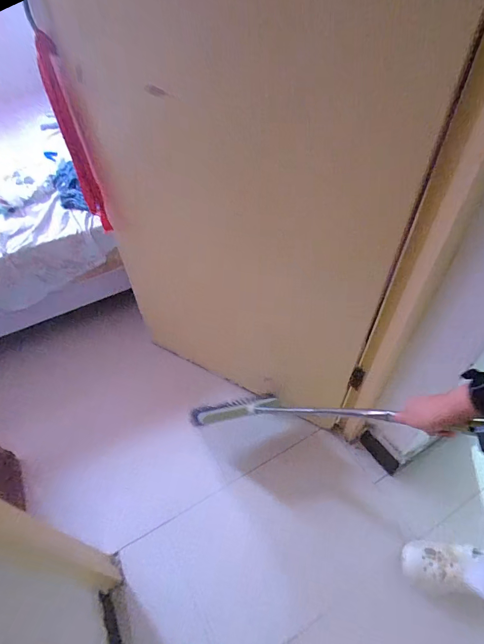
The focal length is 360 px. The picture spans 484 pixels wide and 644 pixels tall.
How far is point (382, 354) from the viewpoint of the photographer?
0.863 meters

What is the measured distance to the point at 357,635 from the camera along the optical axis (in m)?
0.897

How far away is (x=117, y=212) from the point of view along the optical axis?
3.053ft

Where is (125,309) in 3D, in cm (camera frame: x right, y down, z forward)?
(-48.7, -5.2, 148.5)

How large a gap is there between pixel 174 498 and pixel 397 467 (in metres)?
0.700

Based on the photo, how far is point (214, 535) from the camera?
1.059 meters

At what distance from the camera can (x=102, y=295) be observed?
1.400 metres

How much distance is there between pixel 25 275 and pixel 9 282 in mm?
57

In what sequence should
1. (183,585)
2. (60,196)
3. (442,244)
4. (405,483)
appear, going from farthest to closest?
1. (60,196)
2. (405,483)
3. (183,585)
4. (442,244)

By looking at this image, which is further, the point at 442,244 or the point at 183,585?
the point at 183,585

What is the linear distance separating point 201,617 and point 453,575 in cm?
63.9

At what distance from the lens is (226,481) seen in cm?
113.0

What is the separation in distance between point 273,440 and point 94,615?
0.637 metres

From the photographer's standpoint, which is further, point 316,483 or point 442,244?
point 316,483

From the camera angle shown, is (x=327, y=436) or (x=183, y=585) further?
(x=327, y=436)

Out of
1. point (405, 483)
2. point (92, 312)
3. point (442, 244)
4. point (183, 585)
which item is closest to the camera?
point (442, 244)

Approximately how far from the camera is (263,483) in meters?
1.121

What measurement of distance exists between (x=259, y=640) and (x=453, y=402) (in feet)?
2.770

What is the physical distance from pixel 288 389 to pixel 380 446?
0.367 metres

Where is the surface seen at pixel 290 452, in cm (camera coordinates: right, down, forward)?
(15.8, 42.6, 115.8)

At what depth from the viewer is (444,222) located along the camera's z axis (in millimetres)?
629

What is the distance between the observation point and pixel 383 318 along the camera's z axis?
824 mm

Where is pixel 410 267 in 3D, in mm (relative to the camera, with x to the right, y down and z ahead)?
(340, -110, 719)
